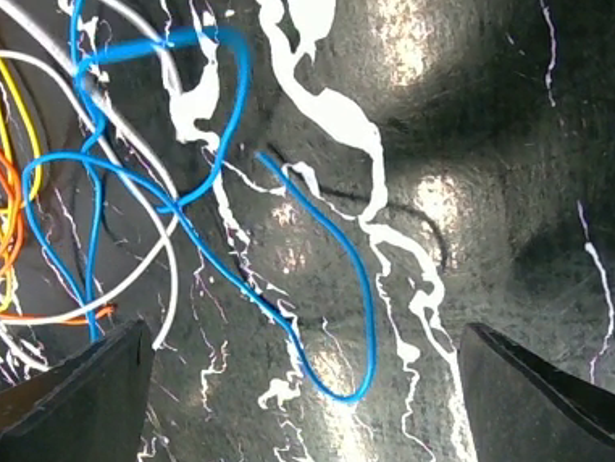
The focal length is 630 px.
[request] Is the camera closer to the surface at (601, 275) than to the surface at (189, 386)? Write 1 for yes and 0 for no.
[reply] 1
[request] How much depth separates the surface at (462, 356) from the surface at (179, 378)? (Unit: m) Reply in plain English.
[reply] Roughly 0.100 meters farther from the camera.
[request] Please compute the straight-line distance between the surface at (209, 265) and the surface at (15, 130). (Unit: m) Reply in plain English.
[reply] I'd say 0.086 meters.
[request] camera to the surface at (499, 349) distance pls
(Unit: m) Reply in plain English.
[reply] Roughly 0.120 meters.
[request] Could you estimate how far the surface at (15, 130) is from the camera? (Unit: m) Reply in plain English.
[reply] Roughly 0.223 meters.
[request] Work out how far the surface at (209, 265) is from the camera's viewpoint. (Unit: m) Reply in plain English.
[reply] Estimated at 0.207 meters.
